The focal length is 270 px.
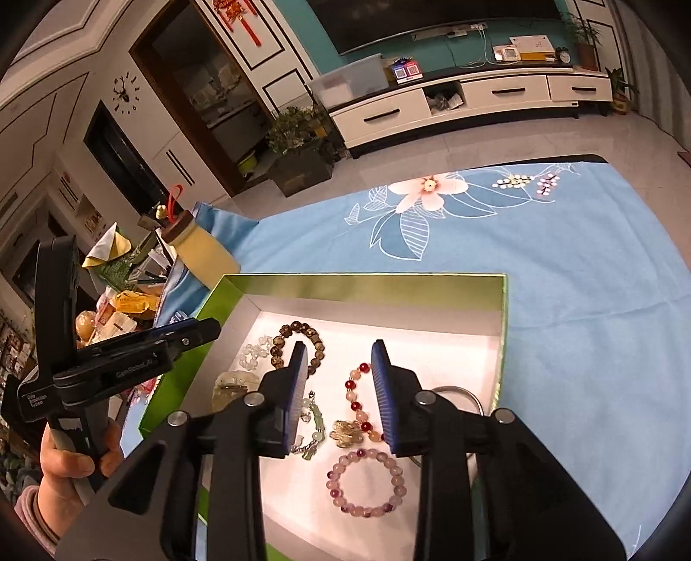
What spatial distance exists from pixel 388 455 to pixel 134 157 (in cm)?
388.4

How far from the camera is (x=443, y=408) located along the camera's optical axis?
0.072 metres

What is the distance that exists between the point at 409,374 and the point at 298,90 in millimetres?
2084

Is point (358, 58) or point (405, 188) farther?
point (358, 58)

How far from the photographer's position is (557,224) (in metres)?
0.206

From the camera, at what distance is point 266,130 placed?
3.203 metres

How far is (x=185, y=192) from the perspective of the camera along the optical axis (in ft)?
8.315

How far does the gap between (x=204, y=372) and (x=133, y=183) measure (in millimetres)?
3898

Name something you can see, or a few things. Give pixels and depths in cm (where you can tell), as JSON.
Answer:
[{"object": "pink bead bracelet", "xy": [367, 481]}, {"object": "brown bead bracelet", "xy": [278, 351]}, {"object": "green-walled box", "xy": [367, 283], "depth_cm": 18.5}]

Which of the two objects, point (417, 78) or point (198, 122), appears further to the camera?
point (198, 122)

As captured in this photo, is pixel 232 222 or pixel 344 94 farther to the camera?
pixel 344 94

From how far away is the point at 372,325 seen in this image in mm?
232

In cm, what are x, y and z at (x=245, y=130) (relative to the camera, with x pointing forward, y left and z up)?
(288.0, 123.9, 194.3)

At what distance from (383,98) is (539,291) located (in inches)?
61.19

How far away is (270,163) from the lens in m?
2.723

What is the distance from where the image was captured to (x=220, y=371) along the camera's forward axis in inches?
10.62

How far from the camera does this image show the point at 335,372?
0.222m

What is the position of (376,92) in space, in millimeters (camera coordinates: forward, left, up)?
(1282, -210, 1122)
